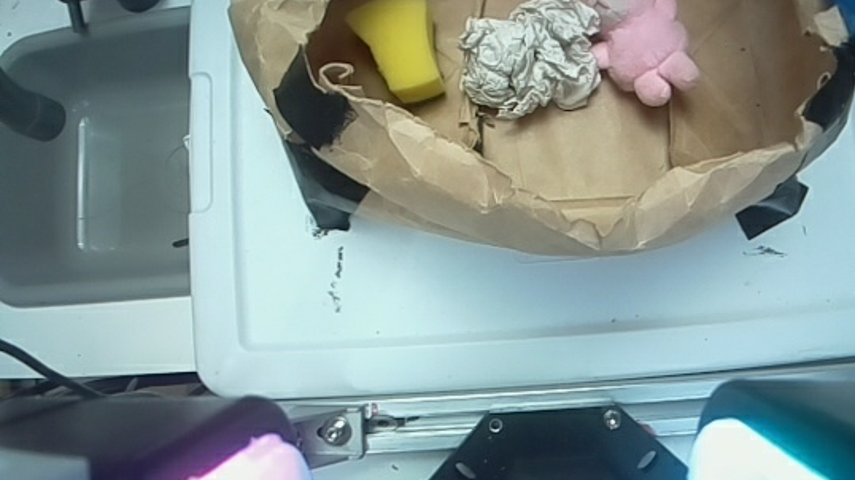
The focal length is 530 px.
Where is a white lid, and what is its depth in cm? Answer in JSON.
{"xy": [557, 317], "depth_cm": 27.8}
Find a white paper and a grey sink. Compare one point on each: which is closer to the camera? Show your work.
White paper: pixel (528, 50), depth ~ 25.0 cm
Grey sink: pixel (88, 159), depth ~ 32.9 cm
Compare the depths: 25.0 < 32.9
Closer: white paper
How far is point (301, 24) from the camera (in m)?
0.19
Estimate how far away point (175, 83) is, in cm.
32.0
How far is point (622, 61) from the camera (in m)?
0.26
